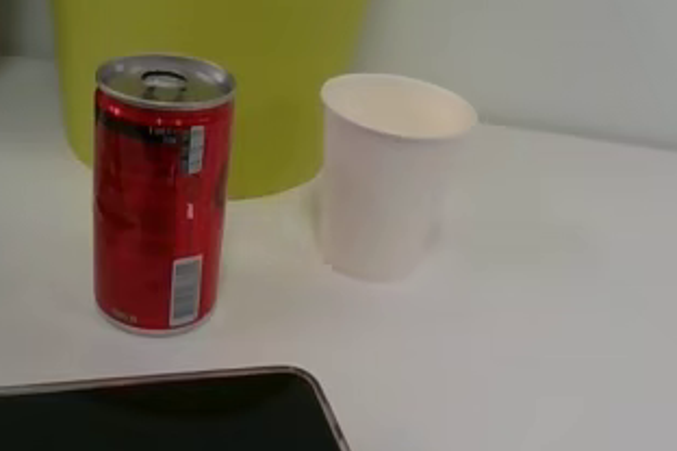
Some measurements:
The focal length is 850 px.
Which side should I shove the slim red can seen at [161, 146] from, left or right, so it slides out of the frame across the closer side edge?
right
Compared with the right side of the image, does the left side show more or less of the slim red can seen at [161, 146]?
more
